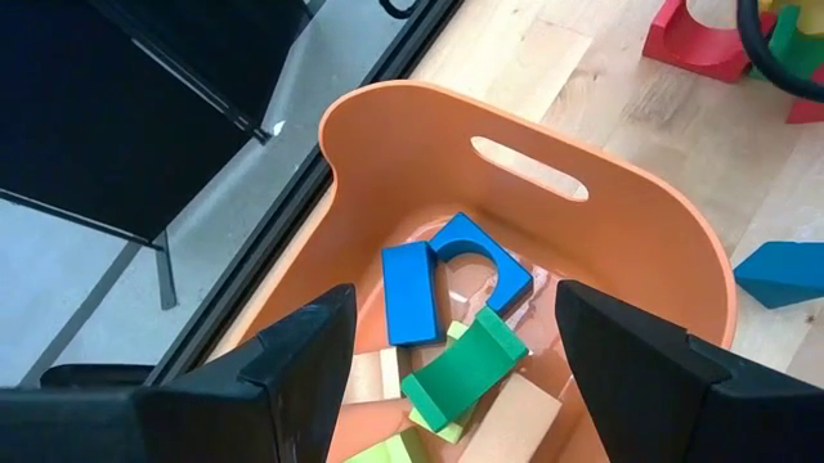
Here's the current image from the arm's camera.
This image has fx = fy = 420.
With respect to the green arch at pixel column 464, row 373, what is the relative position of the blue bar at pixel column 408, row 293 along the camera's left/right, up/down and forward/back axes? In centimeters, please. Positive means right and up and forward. -2.9, 3.6, 3.6
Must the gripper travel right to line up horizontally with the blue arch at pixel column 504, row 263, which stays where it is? Yes.
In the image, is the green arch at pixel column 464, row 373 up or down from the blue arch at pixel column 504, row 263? down
